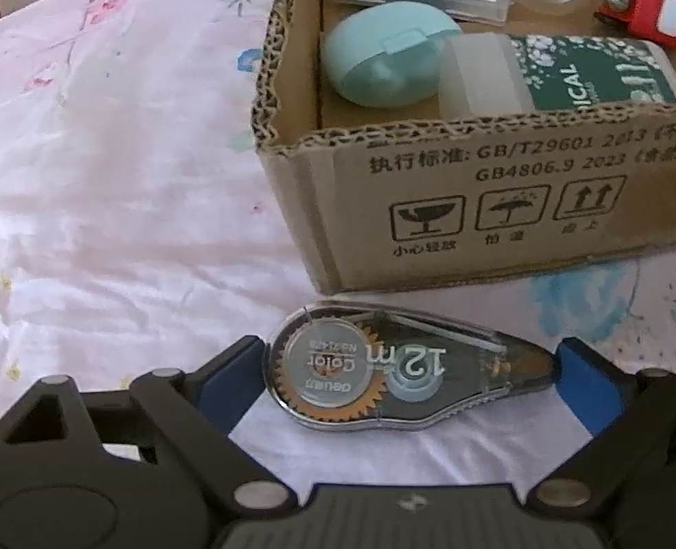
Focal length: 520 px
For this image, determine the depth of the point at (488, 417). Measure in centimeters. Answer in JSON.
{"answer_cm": 15.1}

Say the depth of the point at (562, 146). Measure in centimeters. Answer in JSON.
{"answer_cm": 11.2}

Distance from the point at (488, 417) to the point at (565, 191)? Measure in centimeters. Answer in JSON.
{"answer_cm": 7.3}

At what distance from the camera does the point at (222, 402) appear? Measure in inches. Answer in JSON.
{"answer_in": 4.8}

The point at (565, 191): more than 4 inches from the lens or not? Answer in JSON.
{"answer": true}

